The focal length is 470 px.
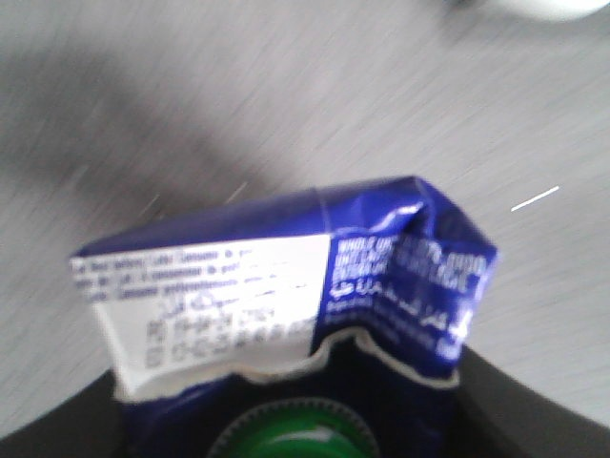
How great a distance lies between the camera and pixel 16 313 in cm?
30.0

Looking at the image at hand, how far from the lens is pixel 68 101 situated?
326 mm

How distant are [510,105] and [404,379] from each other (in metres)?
0.314

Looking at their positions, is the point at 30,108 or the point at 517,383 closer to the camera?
the point at 517,383

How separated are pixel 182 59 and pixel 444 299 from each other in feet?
1.023

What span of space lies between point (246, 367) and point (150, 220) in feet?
0.865

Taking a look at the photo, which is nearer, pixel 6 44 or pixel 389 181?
pixel 389 181

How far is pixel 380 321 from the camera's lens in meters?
0.077

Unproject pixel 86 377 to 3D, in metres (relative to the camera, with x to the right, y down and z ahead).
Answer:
(-0.138, 0.106, 0.296)

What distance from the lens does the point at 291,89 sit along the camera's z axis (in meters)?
0.336

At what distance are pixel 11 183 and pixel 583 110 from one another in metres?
0.402

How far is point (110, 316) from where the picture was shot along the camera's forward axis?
0.062 metres

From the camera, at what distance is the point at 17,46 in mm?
331

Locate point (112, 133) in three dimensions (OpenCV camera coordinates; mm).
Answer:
(-133, -51, 324)

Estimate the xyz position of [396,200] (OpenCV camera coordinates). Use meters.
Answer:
(0.014, -0.001, 0.071)

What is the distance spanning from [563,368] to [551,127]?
0.544 feet

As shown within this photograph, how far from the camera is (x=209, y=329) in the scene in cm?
6.7

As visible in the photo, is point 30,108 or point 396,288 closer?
point 396,288

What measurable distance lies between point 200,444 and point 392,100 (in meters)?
0.298

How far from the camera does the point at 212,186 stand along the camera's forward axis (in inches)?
12.69

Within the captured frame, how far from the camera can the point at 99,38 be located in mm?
334
